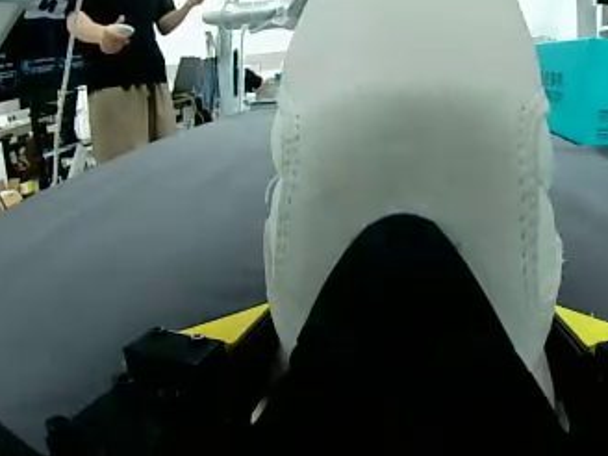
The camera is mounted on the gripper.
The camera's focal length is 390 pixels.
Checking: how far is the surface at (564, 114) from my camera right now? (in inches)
16.6 in.

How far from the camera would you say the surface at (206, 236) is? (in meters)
0.249 m.

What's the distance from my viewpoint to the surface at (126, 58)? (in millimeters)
1214 mm.

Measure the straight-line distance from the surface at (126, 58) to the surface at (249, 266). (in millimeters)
1329 mm.

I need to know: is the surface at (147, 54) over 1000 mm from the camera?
Yes.

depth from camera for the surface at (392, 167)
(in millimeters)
70 mm.

